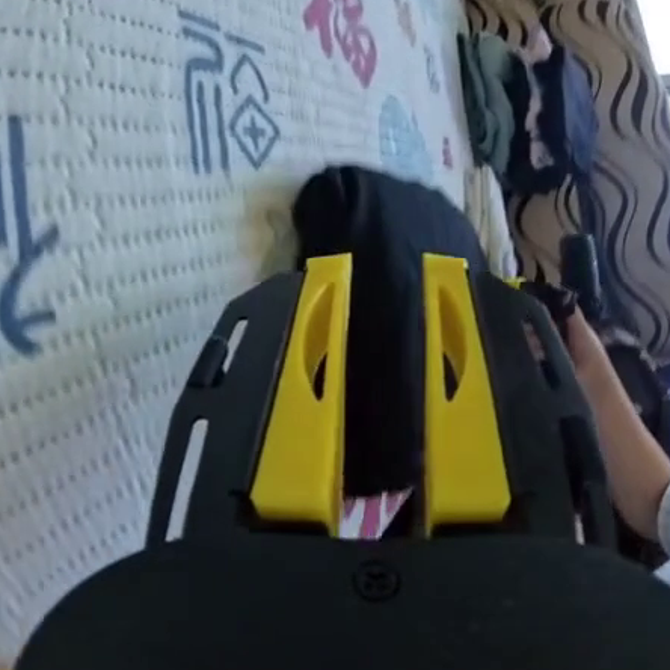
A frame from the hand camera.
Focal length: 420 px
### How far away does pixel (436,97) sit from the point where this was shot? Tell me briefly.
Pixel (436,97) sits 505 millimetres from the camera.

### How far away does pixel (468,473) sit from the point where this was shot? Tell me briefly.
Pixel (468,473) sits 69 millimetres from the camera.

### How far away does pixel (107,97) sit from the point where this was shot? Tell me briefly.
Pixel (107,97) sits 128 millimetres from the camera.

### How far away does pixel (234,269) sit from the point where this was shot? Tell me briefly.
Pixel (234,269) sits 196 millimetres from the camera.

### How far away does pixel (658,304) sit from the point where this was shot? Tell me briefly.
Pixel (658,304) sits 948 millimetres from the camera.

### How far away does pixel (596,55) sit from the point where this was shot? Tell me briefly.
Pixel (596,55) sits 859 millimetres from the camera.

